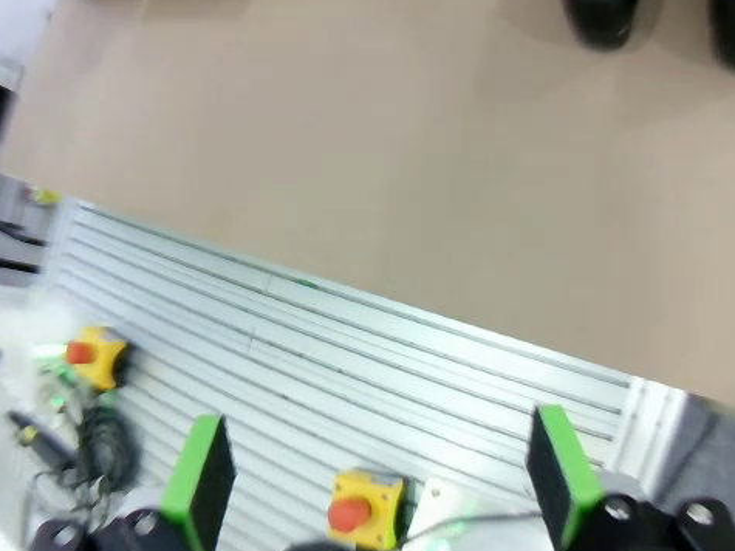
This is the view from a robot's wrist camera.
### From this vantage point, how far off is the yellow emergency-stop button at (358, 508)? Measure in metres.
0.571 m or so.

### Find how much deeper the surface at (282, 375) is than the surface at (718, 87) in this image. Measure in metres.
The surface at (282, 375) sits 0.304 m further back.

### Is the surface at (497, 253) nearer the camera than the surface at (124, 34) is? True or false?
True.

### Straight-line distance, the yellow emergency-stop button at (358, 508) to the surface at (396, 412)? Measure in metres.
Around 0.129 m, point to point.

### camera to the surface at (720, 36) distance pls
Measure in metres.
0.391 m, roughly.

